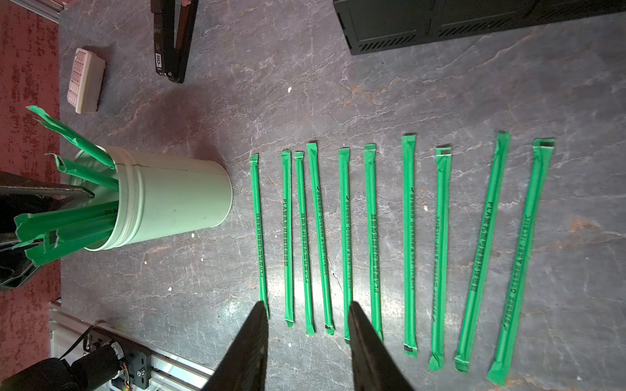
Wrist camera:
Please report the distance between the lens and the spot at pixel (441, 301). Give it in mm.
248
the spot at pixel (190, 96) or the spot at pixel (549, 371) nearer to camera
spot at pixel (549, 371)
Depth reading at the spot at pixel (538, 334) in mm?
219
The spot at pixel (245, 101) is how far from the camera in mm?
347
camera to the spot at pixel (216, 310) distance pls
Give it in mm.
374
I want to know how far the spot at pixel (72, 63) is from the spot at pixel (441, 301). Give it in mm.
881
How far back from the lens is the spot at pixel (72, 63) in mm?
534
What is the Euclidean distance between the spot at pixel (190, 96) and the spot at pixel (538, 334) in mm?
554
